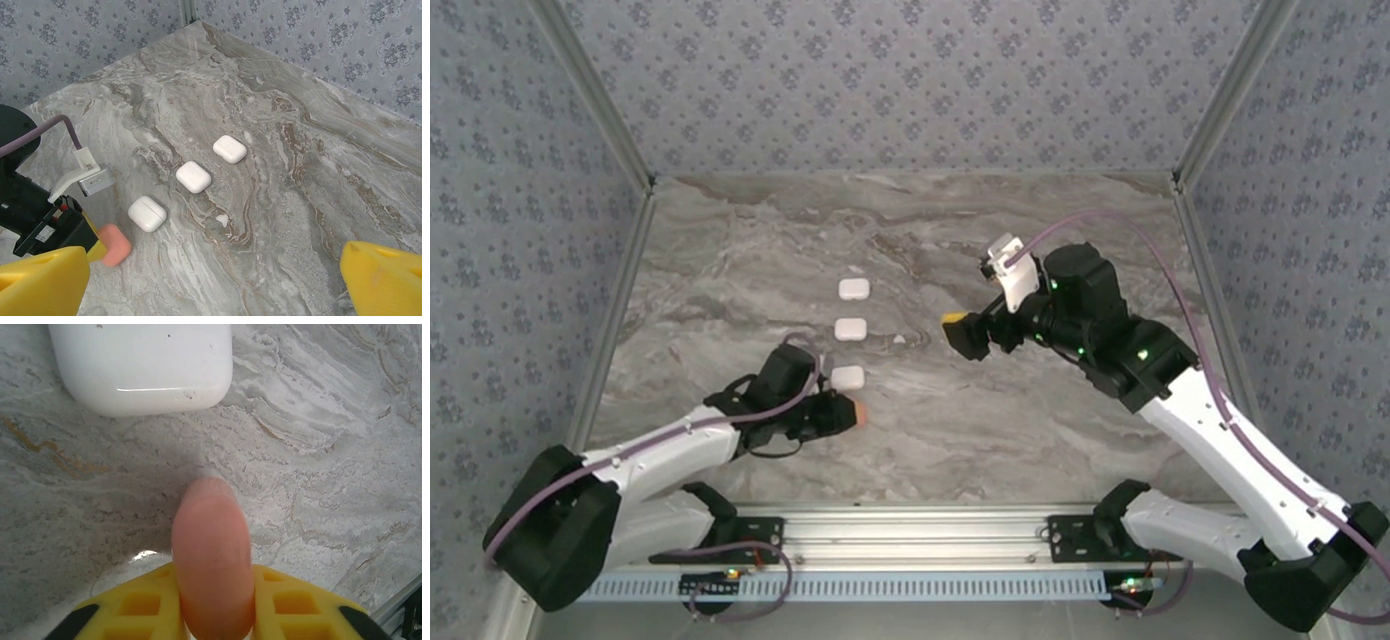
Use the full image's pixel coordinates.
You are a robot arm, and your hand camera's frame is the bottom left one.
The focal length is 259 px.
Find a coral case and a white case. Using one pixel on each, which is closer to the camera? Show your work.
Coral case: at (211, 544), depth ≈ 6.2 cm
White case: at (142, 363), depth ≈ 8.2 cm
Compare the depths: 6.2 < 8.2
Closer to the camera: coral case
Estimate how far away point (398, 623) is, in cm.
30.7
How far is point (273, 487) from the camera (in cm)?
14.1
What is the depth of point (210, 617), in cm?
6.4
